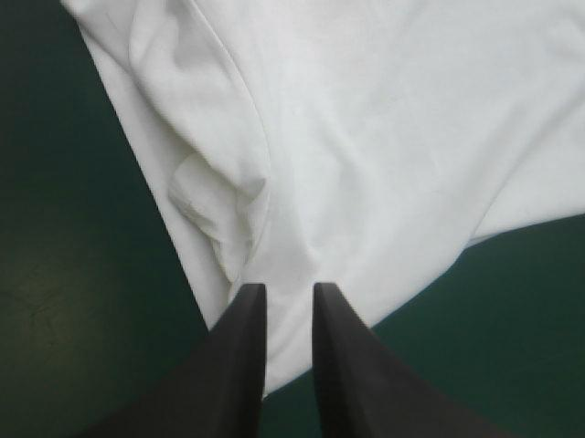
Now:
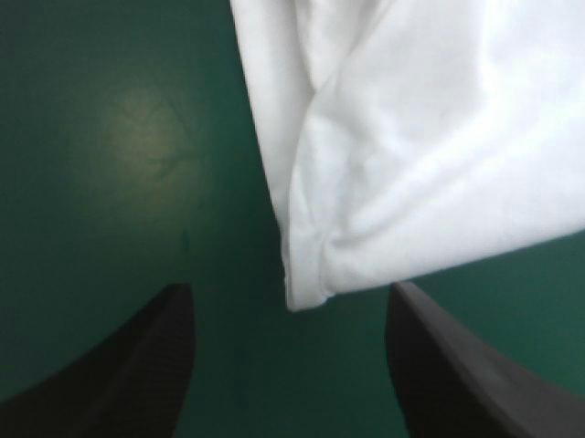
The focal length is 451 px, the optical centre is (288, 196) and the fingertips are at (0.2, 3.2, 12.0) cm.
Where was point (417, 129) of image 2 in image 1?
[288, 289]
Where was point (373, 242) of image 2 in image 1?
[281, 355]
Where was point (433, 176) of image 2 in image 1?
[304, 310]
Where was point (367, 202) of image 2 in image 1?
[273, 333]
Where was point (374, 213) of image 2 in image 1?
[278, 338]
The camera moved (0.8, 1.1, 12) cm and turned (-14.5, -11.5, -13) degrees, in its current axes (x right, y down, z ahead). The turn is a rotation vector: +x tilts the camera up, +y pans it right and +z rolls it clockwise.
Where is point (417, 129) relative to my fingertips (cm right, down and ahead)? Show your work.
In image 1: (288, 289)
Lens distortion: small
Corrected for the turn = (288, 289) rotated by (14.5, 11.5, 13) degrees = (370, 183)
Disparity in y = 183 - 129 = 54 px
Pixels from centre = 183 - 196 = -13 px
Depth = (focal length × move down - pixels from centre × move ahead) / disparity = (451 × 1.1 - (-13) × 12) / 54 = (496.1 - (-156)) / 54 = 652.1 / 54 = 12.1 cm
Right of the camera = (x - centre x) × depth / focal length = (417 - 288) × 12.1 / 451 = 3.5 cm
Down from the camera = (y - centre y) × depth / focal length = (129 - 196) × 12.1 / 451 = -1.8 cm
Offset = (right, down, depth) - fingertips = (3.5, -1.8, 12.1) - (0.2, 3.2, 12.0) = (3.3, -5.0, 0.1) cm
Between the fingers? no
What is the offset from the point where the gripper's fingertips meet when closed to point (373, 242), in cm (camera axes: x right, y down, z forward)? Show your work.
In image 1: (281, 355)
Lens distortion: small
Corrected for the turn = (281, 355) rotated by (14.5, 11.5, 13) degrees = (348, 241)
Disparity in x = 348 - 373 = -25 px
Pixels from centre = 348 - 288 = 60 px
Depth = (focal length × move right - pixels from centre × move ahead) / disparity = (451 × 0.8 - 60 × 12) / (-25) = (360.8 - 720) / (-25) = -359.2 / (-25) = 14.4 cm
Right of the camera = (x - centre x) × depth / focal length = (373 - 288) × 14.4 / 451 = 2.7 cm
Down from the camera = (y - centre y) × depth / focal length = (242 - 196) × 14.4 / 451 = 1.5 cm
Offset = (right, down, depth) - fingertips = (2.7, 1.5, 14.4) - (0.2, 3.2, 12.0) = (2.5, -1.7, 2.4) cm
Between the fingers? no
